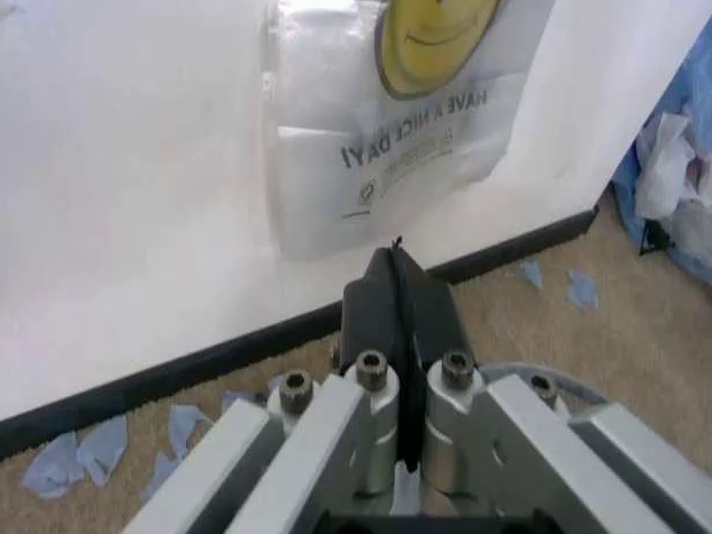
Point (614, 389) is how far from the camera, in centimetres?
60.6 centimetres
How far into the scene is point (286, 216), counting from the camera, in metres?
0.347 metres
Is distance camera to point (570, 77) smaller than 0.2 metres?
nope
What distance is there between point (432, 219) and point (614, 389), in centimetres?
38.2 centimetres
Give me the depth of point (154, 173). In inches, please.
12.5 inches
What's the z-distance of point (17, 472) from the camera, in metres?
0.424 metres
